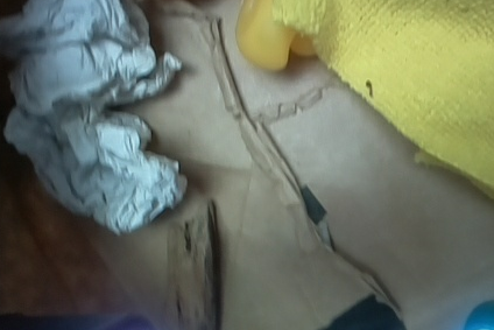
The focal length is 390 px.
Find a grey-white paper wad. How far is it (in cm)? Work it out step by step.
Location: (80, 50)
Endpoints: (23, 8), (172, 205)
Size in pixels = √((172 − 23)² + (205 − 8)²) = 247 px
True size ≈ 7.6 cm
Depth = focal length × true size ÷ size in pixels = 390 × 7.6 ÷ 247 = 12.0 cm
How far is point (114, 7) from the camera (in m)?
0.113
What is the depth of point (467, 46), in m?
0.115
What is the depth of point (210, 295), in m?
0.152
